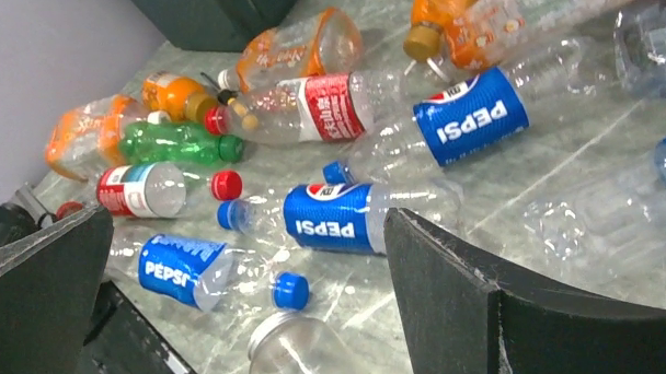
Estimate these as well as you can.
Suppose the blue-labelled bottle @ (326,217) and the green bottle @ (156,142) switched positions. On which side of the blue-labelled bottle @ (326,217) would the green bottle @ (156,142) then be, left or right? right
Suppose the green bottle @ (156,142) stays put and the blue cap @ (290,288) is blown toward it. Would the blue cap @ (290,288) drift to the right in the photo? no
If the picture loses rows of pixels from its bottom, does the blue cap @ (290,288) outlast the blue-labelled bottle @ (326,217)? no
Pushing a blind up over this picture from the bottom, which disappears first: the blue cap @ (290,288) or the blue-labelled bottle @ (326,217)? the blue cap
